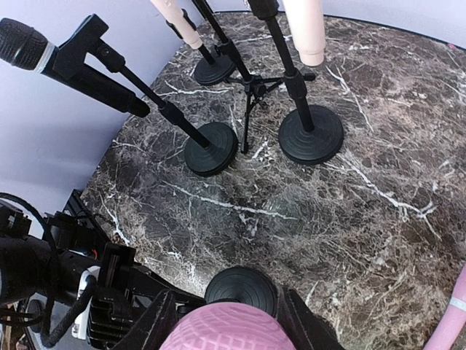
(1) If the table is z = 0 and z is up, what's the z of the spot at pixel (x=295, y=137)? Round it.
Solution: about 0.02 metres
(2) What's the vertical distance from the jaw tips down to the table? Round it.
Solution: about 0.26 metres
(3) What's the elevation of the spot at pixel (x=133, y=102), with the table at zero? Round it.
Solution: about 0.20 metres
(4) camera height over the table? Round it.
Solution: about 0.36 metres
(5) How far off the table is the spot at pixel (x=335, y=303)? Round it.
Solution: about 0.00 metres
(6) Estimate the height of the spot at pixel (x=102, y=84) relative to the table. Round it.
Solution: about 0.25 metres
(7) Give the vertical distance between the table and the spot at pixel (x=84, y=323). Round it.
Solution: about 0.27 metres
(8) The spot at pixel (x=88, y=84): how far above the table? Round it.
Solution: about 0.27 metres
